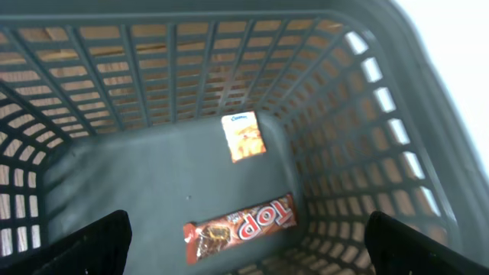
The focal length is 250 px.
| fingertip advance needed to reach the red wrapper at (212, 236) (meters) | 0.183 |
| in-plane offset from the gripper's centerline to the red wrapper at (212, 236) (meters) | left by 0.047; down by 0.208 |
